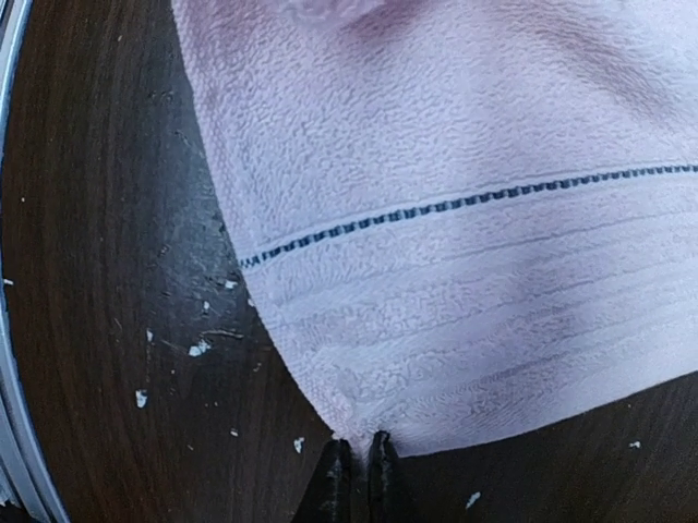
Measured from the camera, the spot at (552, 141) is 3.2in away.
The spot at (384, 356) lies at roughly 3.6in from the camera.
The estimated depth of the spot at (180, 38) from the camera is 3.1in.
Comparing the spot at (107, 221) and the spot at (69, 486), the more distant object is the spot at (69, 486).
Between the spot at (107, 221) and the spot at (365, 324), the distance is 3.1in.
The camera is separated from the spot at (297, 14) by 3.0in.
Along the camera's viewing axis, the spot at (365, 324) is 3.6in out.
